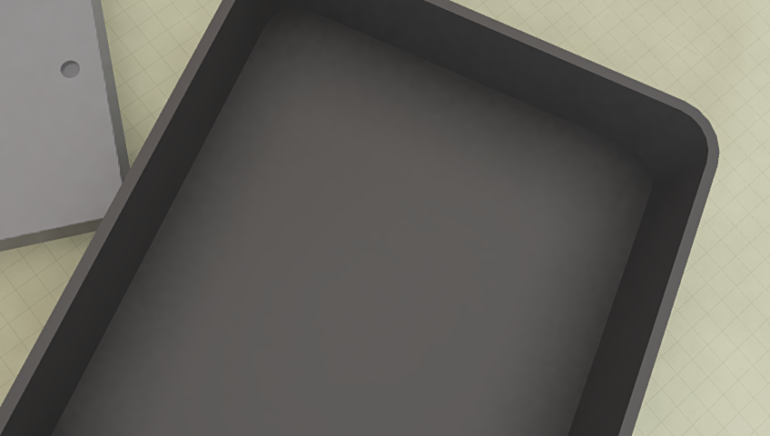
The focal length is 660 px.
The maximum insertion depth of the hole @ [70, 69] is 0.4 cm.
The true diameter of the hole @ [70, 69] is 1.1 cm.
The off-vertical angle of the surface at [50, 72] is 90 degrees.
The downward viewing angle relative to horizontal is 77 degrees.
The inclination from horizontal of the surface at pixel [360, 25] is 90 degrees.
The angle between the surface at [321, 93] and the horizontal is 0 degrees.
